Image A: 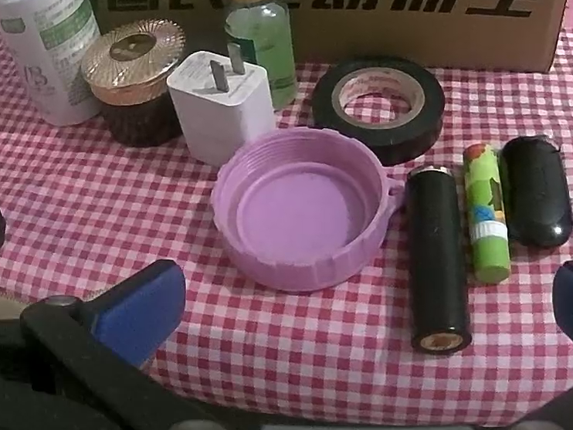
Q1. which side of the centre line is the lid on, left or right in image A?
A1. left

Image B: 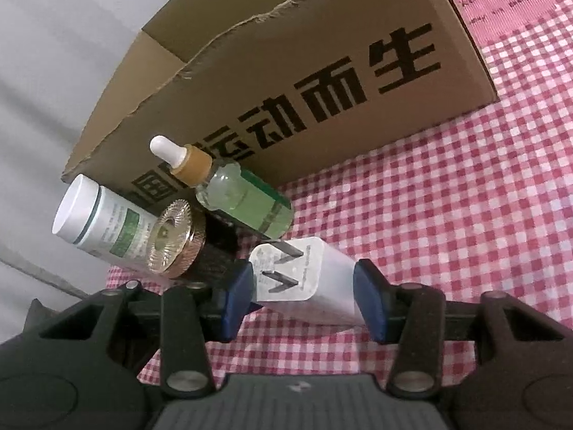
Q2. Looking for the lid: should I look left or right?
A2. left

